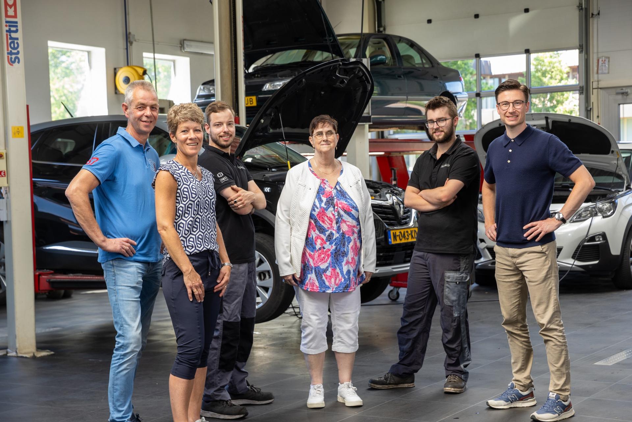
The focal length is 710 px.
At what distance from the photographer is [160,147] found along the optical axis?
252 inches

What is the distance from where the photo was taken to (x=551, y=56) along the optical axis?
16891 mm

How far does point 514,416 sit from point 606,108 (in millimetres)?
14088

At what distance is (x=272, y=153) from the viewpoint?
6.56 m

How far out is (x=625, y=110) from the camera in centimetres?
1614

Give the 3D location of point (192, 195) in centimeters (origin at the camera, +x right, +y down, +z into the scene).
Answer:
(-57, -7, 328)

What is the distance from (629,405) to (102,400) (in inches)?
119

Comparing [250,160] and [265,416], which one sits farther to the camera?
[250,160]

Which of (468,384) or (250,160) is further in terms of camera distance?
(250,160)

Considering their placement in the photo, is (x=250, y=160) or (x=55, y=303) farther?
(x=55, y=303)

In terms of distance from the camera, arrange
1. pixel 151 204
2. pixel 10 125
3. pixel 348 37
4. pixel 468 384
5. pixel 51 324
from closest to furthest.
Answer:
1. pixel 151 204
2. pixel 468 384
3. pixel 10 125
4. pixel 51 324
5. pixel 348 37

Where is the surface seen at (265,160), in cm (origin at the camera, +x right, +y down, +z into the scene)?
(-45, -45, 638)

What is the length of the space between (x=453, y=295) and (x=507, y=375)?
0.74 m

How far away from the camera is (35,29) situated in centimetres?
1171

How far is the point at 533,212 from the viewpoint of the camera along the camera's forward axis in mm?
3770

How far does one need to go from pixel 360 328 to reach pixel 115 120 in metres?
2.93

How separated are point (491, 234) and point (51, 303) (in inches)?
239

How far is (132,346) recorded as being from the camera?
11.0 ft

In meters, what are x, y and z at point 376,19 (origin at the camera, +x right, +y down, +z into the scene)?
(1.60, -5.04, 18.70)

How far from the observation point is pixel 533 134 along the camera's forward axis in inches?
150

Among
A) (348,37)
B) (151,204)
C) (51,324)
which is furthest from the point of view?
(348,37)

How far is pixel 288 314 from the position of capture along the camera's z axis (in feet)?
23.7

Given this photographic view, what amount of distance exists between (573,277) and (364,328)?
408 cm
